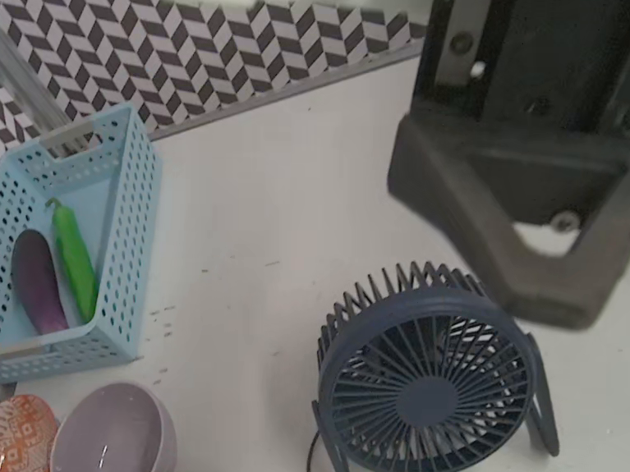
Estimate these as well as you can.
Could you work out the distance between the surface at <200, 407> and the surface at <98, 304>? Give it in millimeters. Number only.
128
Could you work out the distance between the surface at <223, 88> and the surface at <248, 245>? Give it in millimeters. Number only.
244
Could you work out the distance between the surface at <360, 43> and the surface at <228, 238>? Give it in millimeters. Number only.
262
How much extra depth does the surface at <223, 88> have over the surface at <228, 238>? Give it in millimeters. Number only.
140
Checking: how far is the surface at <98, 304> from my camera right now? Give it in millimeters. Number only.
468
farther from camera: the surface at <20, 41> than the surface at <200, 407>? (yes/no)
yes
